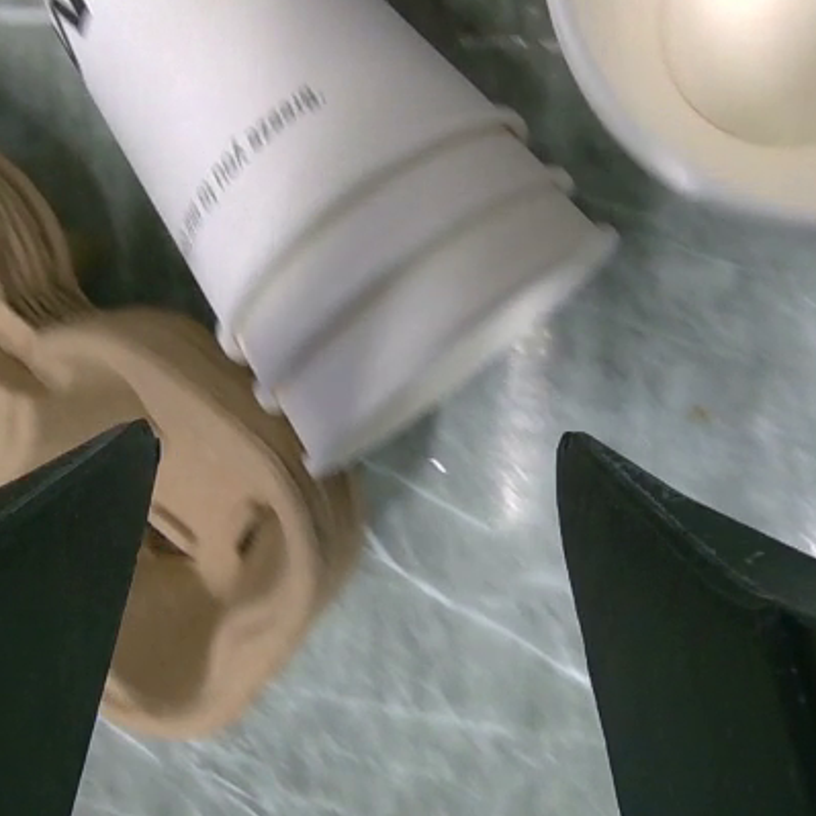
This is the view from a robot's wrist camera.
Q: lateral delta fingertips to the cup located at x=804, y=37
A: Right by 10.6 cm.
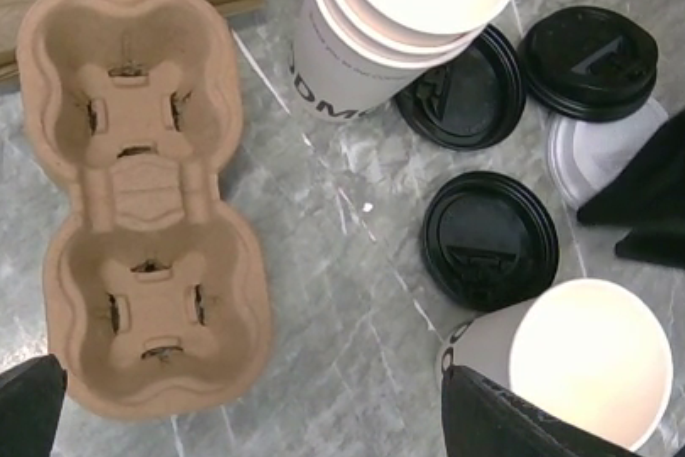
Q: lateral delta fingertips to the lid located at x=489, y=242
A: Right by 14.0 cm.
